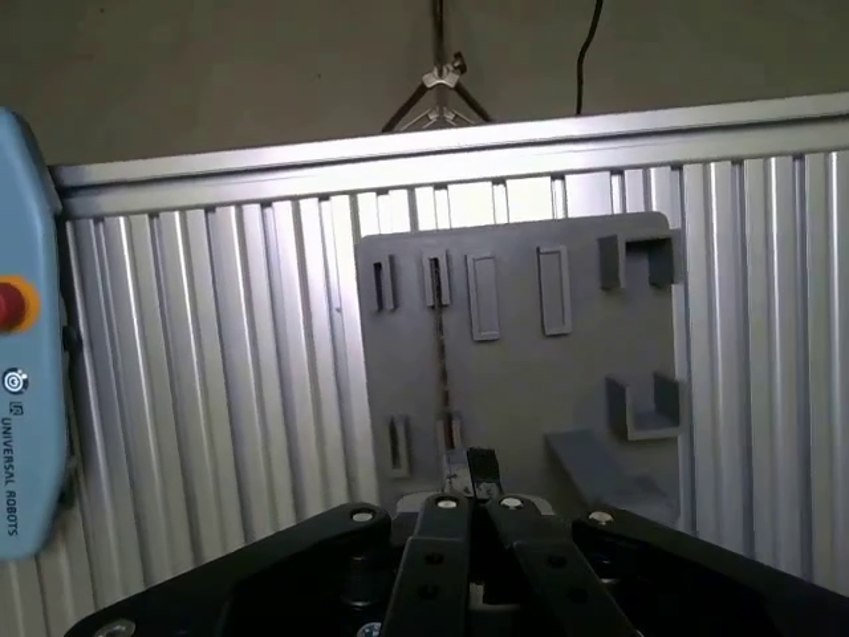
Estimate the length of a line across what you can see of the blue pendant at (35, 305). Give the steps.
Physical span ~ 27.0 cm
Opposite edges: (35, 140), (35, 554)
Span in the image = 554 - 140 = 414 px
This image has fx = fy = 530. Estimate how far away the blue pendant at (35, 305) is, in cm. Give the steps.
Depth = focal length * physical span / span in the image = 530 * 27.0 / 414 = 34.6 cm
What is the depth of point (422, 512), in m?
0.115
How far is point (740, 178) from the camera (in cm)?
34.8
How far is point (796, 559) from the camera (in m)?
0.366
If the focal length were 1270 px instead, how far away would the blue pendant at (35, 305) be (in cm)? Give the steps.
Depth = focal length * physical span / span in the image = 1270 * 27.0 / 414 = 82.8 cm
